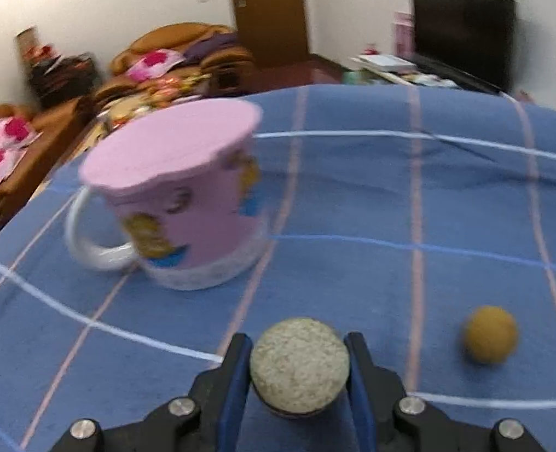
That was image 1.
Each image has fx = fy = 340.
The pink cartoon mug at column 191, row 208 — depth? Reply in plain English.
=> Approximately 15.2 centimeters.
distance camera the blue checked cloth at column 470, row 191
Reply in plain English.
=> The blue checked cloth at column 470, row 191 sits about 20.2 centimeters away.
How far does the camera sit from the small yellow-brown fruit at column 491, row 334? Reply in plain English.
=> I'd estimate 11.4 centimeters.
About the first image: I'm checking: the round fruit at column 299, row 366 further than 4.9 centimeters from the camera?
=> Yes.
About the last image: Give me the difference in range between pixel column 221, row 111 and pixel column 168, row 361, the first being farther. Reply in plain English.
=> 3.0 centimeters.
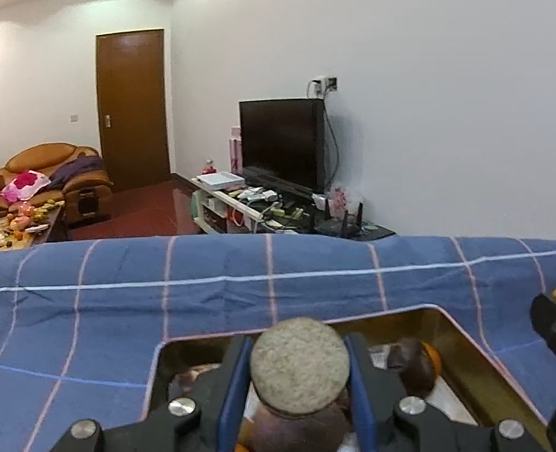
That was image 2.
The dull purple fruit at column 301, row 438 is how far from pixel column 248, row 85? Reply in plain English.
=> It comes to 237.6 centimeters.
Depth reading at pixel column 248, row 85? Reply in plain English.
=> The depth is 223.0 centimeters.
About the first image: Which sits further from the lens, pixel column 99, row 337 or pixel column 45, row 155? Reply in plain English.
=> Farther: pixel column 45, row 155
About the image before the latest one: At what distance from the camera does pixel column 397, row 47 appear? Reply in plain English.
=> Around 190.1 centimeters.
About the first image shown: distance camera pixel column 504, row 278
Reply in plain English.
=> 15.8 centimeters.
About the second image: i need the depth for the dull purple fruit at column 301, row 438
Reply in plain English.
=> Maybe 13.4 centimeters.
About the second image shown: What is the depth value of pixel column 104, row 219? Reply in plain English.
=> Pixel column 104, row 219 sits about 296.5 centimeters away.
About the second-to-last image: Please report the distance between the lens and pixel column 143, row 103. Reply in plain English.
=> Pixel column 143, row 103 sits about 170.8 centimeters away.
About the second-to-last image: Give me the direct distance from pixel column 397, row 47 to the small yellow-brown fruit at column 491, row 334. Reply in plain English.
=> Straight line: 228.1 centimeters.
